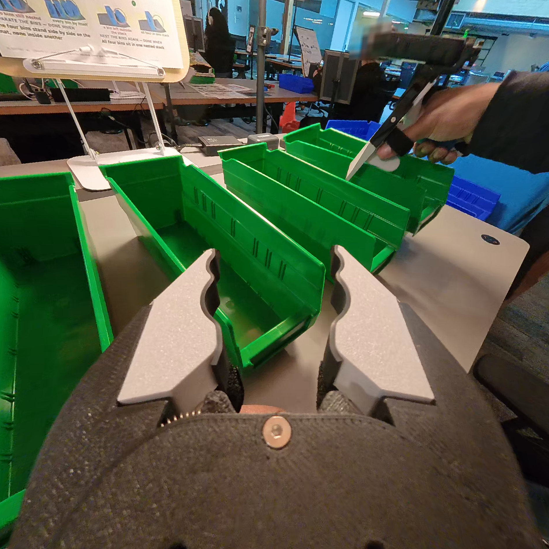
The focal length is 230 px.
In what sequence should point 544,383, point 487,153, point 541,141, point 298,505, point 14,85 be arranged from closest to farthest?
point 298,505, point 541,141, point 487,153, point 544,383, point 14,85

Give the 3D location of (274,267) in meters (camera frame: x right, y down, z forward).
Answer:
(0.000, -0.007, 0.258)

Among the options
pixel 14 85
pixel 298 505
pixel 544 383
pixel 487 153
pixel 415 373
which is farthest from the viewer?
pixel 14 85

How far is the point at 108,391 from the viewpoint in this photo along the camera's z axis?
62mm

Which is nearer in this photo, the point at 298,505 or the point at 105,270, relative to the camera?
the point at 298,505

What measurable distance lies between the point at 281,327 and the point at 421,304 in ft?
0.770

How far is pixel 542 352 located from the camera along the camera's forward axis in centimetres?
136.3

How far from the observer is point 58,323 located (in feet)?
0.811

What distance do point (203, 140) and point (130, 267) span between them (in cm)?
45.4

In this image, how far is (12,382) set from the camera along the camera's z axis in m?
0.205

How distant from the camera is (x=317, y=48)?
2482 millimetres

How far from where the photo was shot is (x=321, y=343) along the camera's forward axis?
10.64 inches

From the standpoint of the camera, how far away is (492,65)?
4.394 meters

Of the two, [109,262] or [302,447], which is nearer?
[302,447]

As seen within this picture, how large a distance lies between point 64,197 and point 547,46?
23.683 ft

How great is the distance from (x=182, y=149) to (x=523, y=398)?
2.776ft

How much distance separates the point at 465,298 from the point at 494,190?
0.563 m

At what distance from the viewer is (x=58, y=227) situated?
0.290 meters

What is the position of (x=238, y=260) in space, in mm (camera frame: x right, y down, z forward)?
(-47, -19, 313)

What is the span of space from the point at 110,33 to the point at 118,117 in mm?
1256

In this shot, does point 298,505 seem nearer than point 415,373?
Yes

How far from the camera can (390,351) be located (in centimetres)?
7.2

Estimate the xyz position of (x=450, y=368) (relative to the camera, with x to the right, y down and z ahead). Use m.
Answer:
(0.051, 0.027, 0.067)
